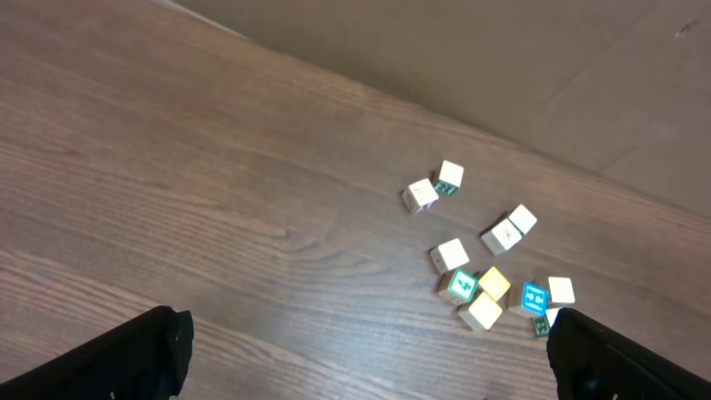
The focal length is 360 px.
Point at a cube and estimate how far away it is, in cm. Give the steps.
Position in the image: (458, 283)
Edge pixels: (451, 301), (464, 271)
Apparent size = √((464 - 451)² + (301 - 271)²) = 33 px
Real size ≈ 3.8 cm
Distance = focal length · real size / apparent size = 360 · 3.8 / 33 = 41.5 cm
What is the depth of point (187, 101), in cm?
47.2
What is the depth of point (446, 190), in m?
0.479
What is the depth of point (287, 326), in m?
0.387
